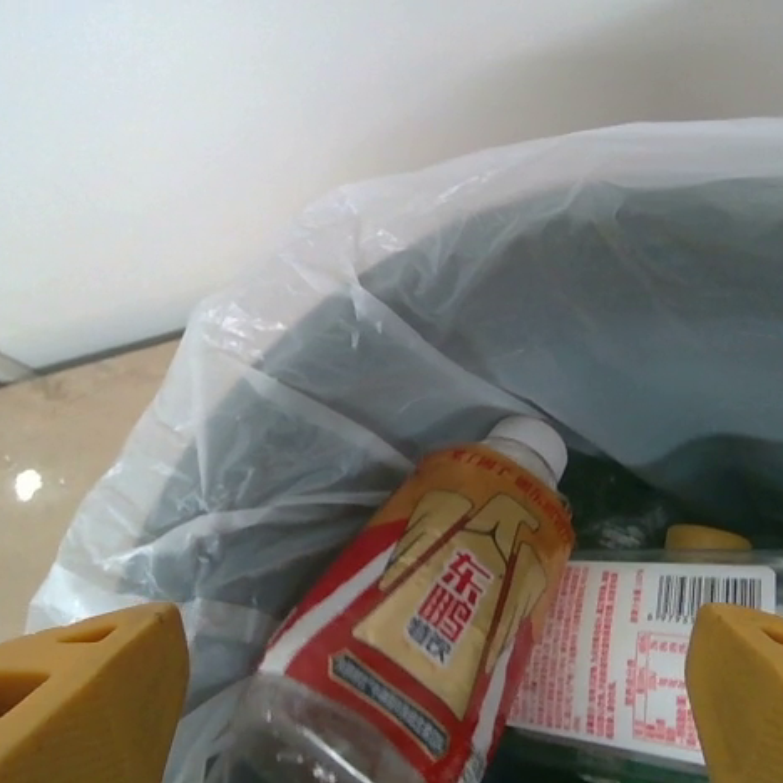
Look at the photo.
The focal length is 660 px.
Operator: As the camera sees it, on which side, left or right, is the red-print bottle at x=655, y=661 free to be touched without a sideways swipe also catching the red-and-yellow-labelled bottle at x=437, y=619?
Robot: right
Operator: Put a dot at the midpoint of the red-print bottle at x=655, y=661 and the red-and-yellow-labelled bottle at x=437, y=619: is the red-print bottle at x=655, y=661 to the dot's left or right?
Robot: right
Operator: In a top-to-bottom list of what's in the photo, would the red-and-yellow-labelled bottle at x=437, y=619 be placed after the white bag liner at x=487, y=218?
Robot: yes
